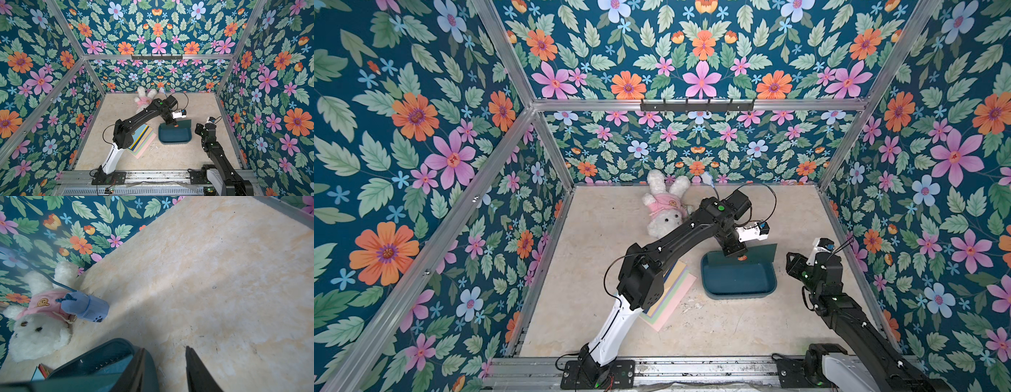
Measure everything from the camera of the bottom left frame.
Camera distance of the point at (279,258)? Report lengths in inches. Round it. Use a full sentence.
In this image, the depth of the point at (279,258) is roughly 7 in.
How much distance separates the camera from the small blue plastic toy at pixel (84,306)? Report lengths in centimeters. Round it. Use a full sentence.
The camera sees the small blue plastic toy at pixel (84,306) at a depth of 27 cm.
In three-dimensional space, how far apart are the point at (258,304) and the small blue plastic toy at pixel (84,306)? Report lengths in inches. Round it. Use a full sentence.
distance from the point at (258,304) to the small blue plastic toy at pixel (84,306) is roughly 14 in
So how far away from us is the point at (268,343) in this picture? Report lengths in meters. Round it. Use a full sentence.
In camera coordinates, the point at (268,343) has a depth of 0.14 m.
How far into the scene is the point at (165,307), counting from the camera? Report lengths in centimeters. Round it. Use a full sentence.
The camera is separated from the point at (165,307) by 24 cm.
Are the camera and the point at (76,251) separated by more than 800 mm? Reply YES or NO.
NO
